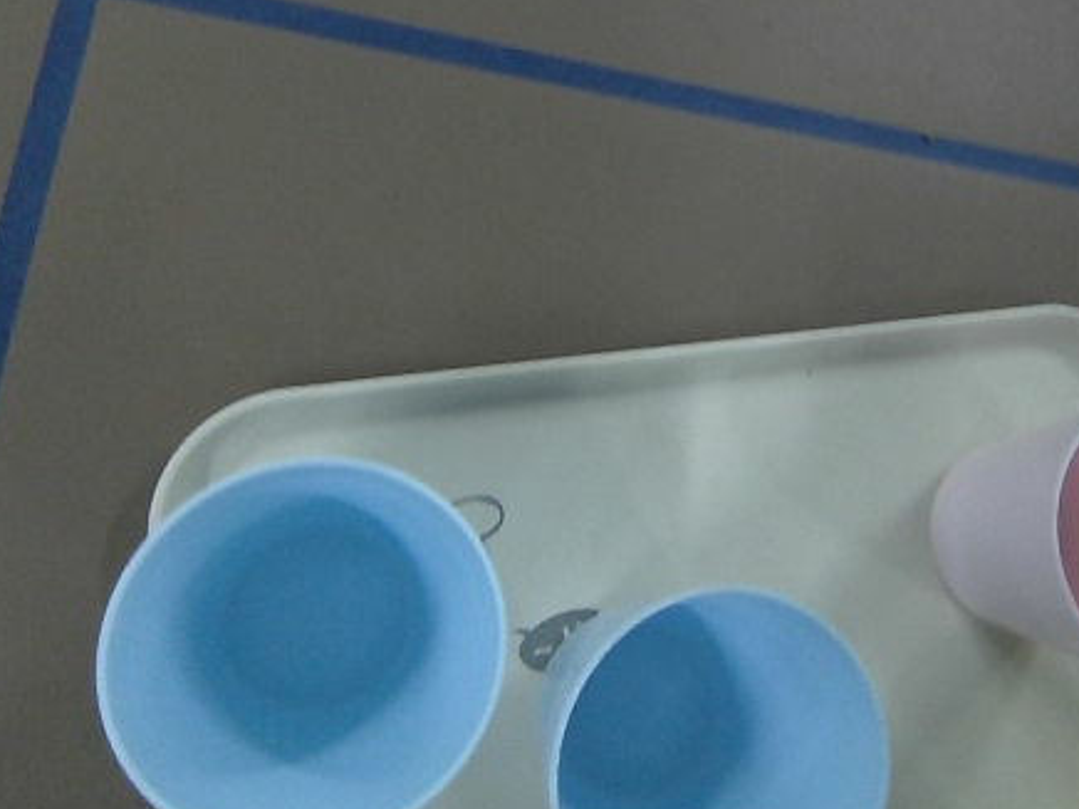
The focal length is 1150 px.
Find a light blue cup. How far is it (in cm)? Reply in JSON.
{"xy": [300, 654], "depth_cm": 29.9}
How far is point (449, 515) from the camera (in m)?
0.241
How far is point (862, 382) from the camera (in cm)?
36.8
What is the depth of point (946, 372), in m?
0.378
